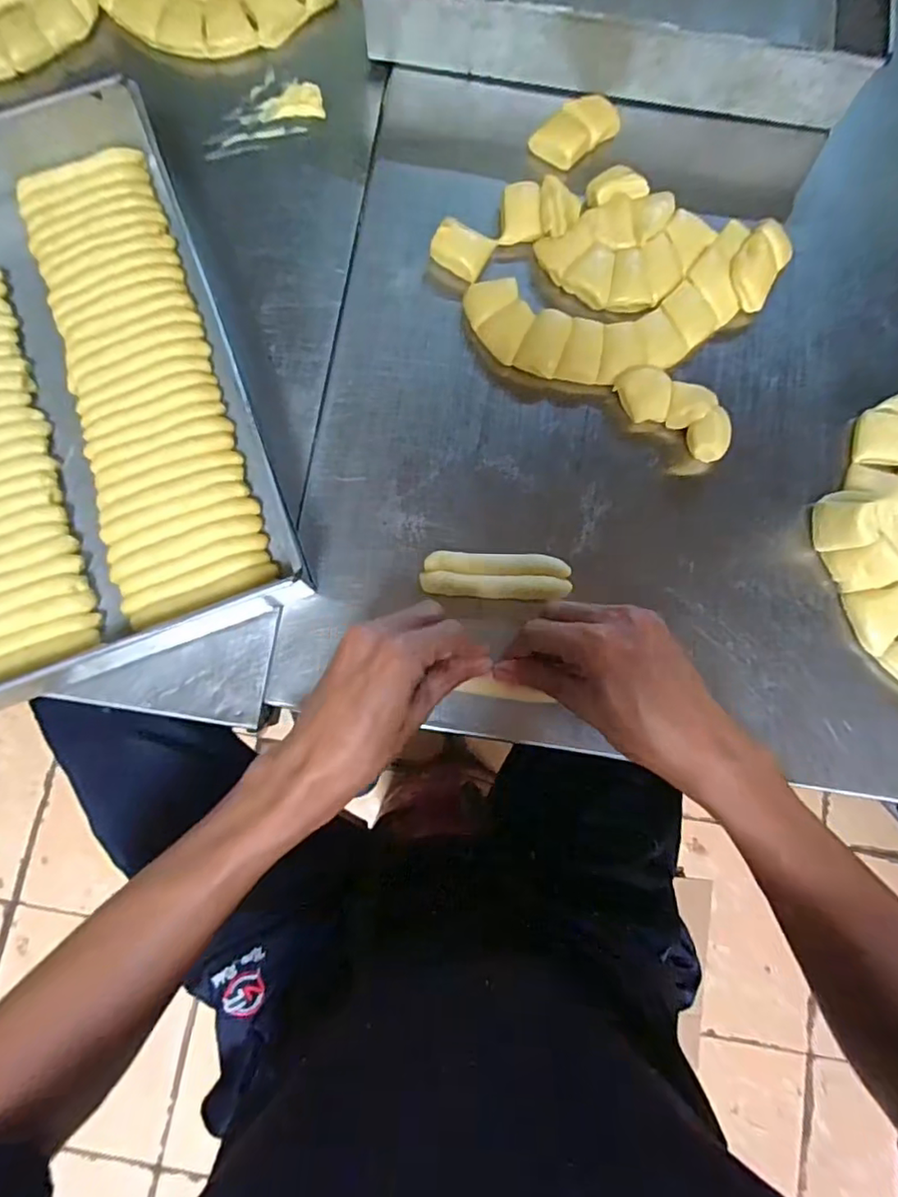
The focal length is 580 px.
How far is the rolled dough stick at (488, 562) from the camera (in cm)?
41.2
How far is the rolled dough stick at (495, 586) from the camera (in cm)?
41.1
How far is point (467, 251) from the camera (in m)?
0.437
